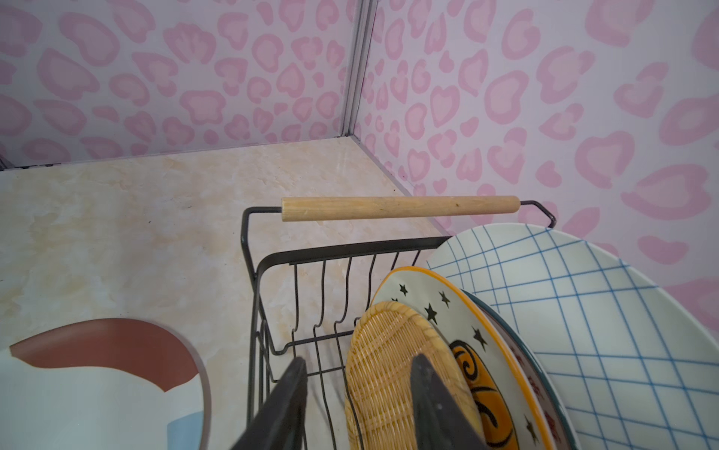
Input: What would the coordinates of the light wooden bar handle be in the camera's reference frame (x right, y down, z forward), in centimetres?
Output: (-4.4, -1.3, 19.7)
